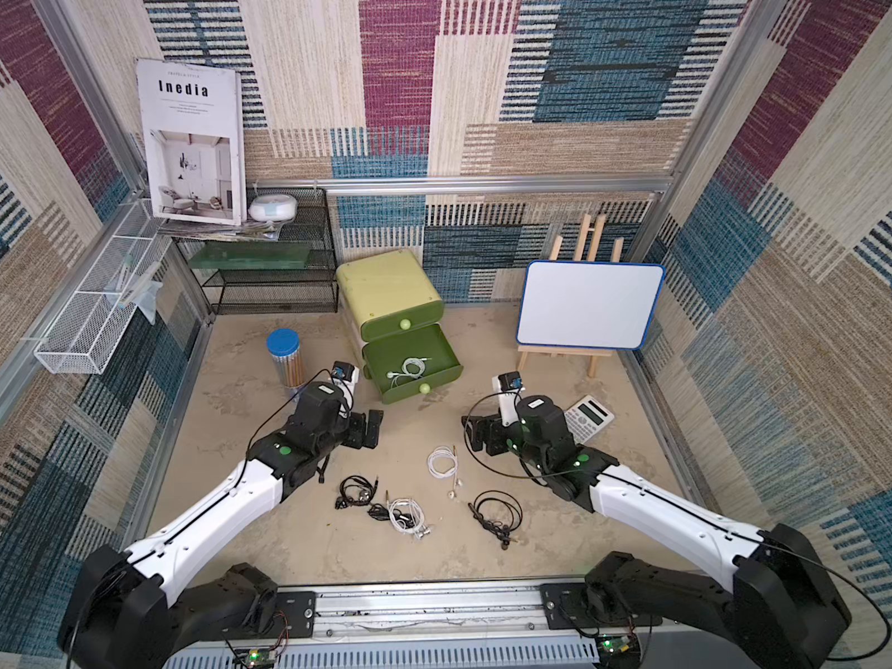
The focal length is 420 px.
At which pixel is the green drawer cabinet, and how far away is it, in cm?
(393, 310), 92.4 cm
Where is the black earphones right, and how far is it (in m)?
(500, 512), 0.867 m
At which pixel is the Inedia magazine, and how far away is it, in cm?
(195, 113), 77.2 cm
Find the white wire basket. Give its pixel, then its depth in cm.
(82, 334), 71.9 cm
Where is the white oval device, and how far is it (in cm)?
(272, 208), 88.3 cm
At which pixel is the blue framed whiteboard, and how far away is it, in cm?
(611, 305), 96.4 cm
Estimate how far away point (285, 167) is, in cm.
94.1
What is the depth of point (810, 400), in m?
0.675
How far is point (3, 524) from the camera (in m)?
0.616
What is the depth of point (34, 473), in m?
0.671
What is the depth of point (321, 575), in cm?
79.6
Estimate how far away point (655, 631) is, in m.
0.723
